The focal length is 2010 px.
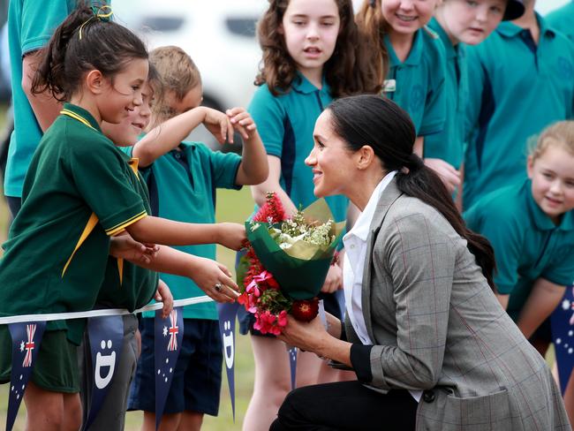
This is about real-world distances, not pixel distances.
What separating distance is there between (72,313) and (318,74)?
11.0ft

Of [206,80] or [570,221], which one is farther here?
[206,80]

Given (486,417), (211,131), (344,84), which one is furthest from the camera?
(344,84)

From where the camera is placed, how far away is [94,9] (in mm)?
7543

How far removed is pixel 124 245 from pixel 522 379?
1.55 m

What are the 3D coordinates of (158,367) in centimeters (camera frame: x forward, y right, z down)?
(860, -55, 65)

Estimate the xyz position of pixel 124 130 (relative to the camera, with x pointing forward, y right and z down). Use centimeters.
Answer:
(763, -62, -32)

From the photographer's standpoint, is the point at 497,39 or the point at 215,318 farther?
the point at 497,39

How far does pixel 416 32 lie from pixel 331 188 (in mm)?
3468

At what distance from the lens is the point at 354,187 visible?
7812 millimetres

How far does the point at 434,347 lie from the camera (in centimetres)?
694

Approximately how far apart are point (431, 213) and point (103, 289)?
135 cm

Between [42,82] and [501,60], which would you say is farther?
[501,60]

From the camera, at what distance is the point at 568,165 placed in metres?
11.0

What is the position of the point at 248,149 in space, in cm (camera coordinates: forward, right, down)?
(859, -16, -28)

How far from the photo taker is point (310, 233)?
722 centimetres

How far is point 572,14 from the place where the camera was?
1445 centimetres

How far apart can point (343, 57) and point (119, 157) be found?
10.7 feet

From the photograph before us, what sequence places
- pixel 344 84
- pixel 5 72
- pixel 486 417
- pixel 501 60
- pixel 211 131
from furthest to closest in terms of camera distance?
pixel 5 72
pixel 501 60
pixel 344 84
pixel 211 131
pixel 486 417

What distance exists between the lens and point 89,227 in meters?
7.14

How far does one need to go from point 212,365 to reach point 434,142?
2.76 m

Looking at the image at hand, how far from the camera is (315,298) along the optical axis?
7414 millimetres

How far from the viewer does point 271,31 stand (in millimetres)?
10117
